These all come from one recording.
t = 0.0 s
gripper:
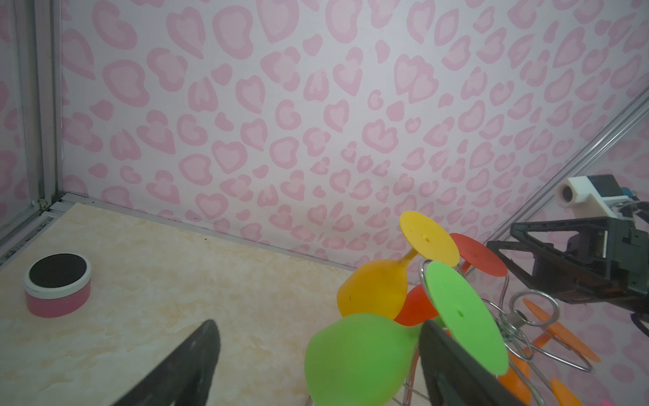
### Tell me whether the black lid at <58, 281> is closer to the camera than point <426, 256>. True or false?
False.

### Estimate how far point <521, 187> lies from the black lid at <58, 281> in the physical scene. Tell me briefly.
Somewhere around 42.4 inches.

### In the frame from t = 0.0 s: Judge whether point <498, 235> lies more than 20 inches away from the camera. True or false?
True.

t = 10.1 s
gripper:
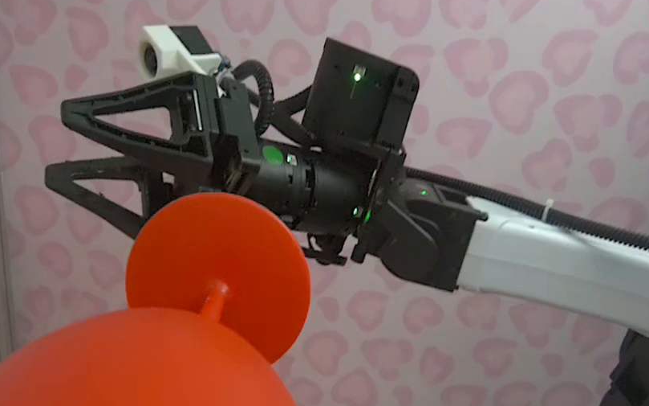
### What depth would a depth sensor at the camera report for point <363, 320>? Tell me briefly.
Somewhere near 31.4 inches.

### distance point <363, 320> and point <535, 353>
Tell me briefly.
Around 10.0 inches, point to point.

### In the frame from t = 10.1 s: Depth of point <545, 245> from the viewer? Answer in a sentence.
Its depth is about 14.6 inches.

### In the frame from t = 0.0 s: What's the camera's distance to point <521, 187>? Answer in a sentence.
It's about 29.0 inches away.

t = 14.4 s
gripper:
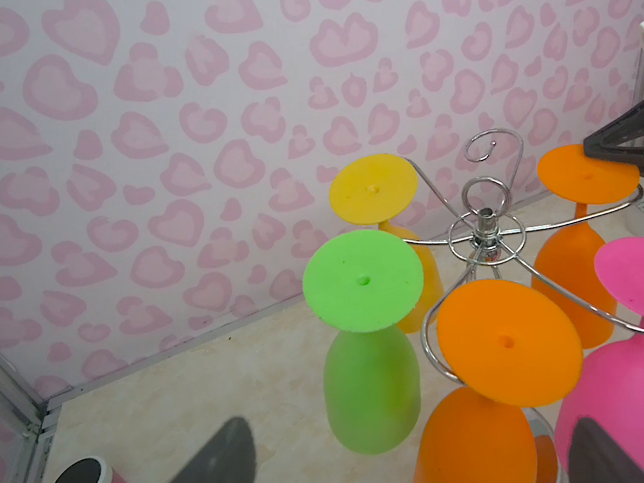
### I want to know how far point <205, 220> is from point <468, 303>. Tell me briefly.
Looks like 21.0 inches.

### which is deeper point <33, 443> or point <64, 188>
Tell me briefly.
Looks like point <33, 443>.

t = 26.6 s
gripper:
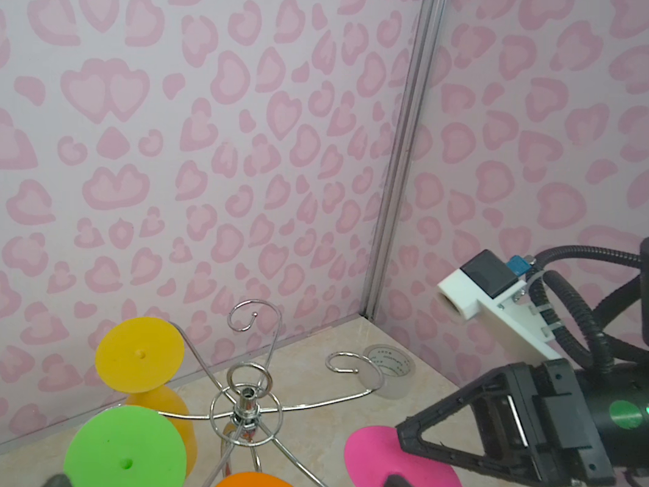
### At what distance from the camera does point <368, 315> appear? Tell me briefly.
Approximately 42.5 inches.

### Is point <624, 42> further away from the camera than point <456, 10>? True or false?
False.

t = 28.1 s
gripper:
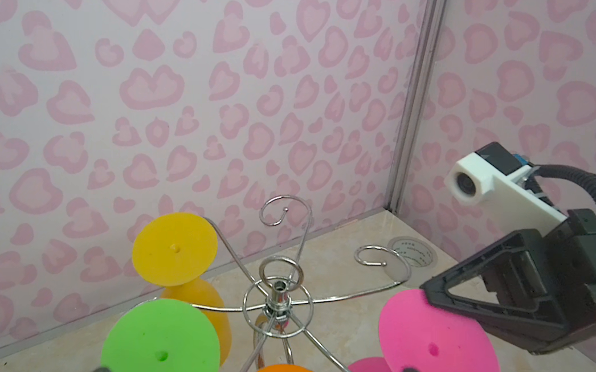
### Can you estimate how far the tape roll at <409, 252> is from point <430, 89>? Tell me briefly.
About 13.7 inches apart.

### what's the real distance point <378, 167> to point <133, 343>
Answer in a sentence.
I get 32.0 inches.

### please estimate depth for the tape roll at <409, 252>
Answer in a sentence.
The camera is 34.1 inches from the tape roll at <409, 252>.

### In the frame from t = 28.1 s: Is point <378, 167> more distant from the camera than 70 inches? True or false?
False.

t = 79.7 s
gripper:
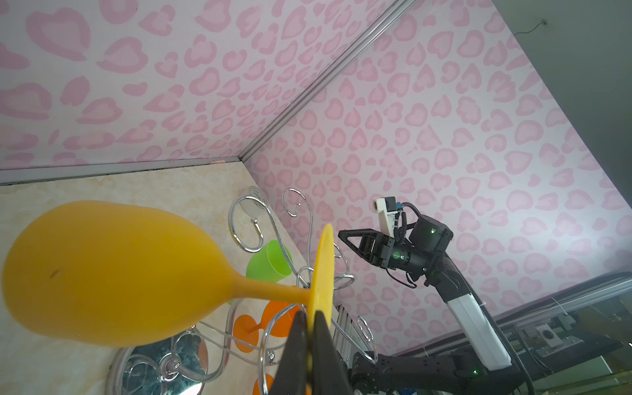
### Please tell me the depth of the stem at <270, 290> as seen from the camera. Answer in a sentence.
The camera is 4.2 inches from the stem at <270, 290>.

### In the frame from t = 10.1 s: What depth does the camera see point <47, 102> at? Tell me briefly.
30.9 inches.

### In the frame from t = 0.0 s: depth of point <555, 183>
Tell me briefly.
About 28.8 inches from the camera.

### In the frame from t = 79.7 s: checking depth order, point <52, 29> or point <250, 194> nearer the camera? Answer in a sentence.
Point <52, 29> is in front.

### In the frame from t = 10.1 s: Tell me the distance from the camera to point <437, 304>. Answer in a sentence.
It's 30.7 inches away.

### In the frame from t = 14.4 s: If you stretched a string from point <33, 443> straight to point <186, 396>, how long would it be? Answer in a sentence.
My estimate is 9.4 inches.

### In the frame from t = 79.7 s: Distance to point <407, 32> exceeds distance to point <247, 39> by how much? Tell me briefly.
10.2 inches more distance.

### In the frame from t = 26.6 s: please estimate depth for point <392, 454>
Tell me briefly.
Close to 11.9 inches.

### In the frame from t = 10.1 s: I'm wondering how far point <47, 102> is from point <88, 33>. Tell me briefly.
~4.4 inches

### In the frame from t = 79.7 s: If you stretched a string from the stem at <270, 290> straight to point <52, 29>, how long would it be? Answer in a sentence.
It comes to 15.2 inches.

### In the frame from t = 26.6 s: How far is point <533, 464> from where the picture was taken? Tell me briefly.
10.8 inches.

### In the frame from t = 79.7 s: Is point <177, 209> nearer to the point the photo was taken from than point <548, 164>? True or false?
True.

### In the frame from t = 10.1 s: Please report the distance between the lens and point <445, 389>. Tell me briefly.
Approximately 31.5 inches.

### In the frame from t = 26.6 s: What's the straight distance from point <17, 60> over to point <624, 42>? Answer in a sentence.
They're about 31.9 inches apart.

